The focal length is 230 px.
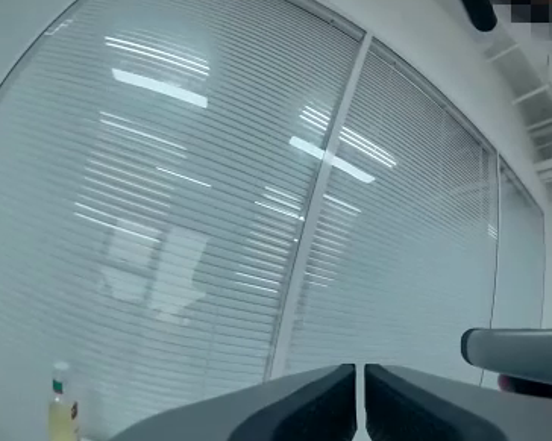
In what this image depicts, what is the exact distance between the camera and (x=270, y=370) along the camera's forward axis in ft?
1.69

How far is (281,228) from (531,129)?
2767mm

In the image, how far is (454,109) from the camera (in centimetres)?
95.3

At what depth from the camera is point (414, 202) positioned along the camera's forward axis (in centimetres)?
75.2

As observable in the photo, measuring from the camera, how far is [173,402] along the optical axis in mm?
473

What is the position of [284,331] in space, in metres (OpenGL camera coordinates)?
(0.009, -0.272, -0.536)

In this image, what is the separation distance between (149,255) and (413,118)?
1055 mm

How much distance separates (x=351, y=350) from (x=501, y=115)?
2.01m

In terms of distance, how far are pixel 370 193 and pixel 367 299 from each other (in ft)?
1.15

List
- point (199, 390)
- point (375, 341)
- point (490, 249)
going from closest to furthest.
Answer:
point (199, 390)
point (375, 341)
point (490, 249)

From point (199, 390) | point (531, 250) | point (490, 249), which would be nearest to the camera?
point (199, 390)

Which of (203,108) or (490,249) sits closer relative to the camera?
(203,108)

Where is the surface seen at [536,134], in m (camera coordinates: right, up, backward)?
(2.525, 1.067, -1.337)

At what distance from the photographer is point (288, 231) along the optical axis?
2.047 ft

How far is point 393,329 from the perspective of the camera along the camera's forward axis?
627mm

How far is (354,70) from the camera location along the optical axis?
78.1cm

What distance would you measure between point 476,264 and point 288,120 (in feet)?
3.39

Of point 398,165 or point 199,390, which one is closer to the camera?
point 199,390

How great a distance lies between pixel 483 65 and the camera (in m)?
1.25

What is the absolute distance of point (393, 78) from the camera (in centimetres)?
86.4

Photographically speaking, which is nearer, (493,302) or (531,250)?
(493,302)

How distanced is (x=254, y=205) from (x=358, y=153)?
39.1 cm

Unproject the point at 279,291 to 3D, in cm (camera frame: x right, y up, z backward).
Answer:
(0.5, -18.4, -58.9)
